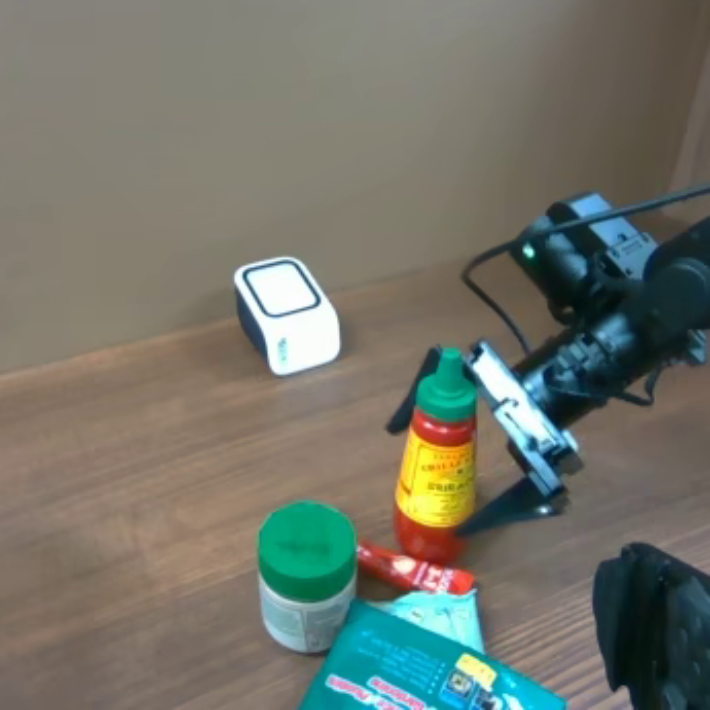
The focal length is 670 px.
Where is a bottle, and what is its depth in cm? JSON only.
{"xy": [437, 480], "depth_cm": 47.7}
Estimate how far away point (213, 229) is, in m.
0.789
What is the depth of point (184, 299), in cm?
81.7
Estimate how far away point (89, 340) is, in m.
0.789
